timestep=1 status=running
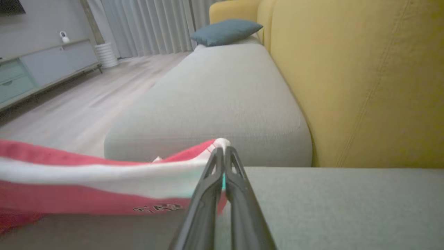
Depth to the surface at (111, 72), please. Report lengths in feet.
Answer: 8.5
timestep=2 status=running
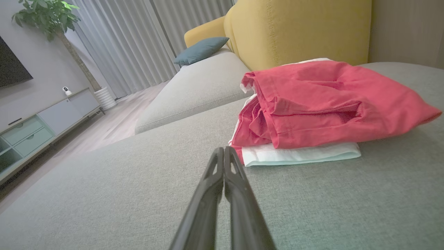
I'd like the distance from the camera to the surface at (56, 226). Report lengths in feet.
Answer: 0.8
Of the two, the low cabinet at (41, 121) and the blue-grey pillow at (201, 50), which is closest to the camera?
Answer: blue-grey pillow
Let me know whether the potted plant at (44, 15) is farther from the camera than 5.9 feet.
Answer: Yes
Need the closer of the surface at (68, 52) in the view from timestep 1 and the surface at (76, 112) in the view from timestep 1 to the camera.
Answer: surface at (76, 112) in the view from timestep 1
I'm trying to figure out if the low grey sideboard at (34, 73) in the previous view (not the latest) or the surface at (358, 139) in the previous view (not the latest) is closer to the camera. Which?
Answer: surface at (358, 139) in the previous view (not the latest)
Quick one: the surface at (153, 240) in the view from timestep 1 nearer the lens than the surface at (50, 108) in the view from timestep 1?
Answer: Yes
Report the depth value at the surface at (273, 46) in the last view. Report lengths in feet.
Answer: 1.6
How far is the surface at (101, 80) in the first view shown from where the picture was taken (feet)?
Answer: 7.4
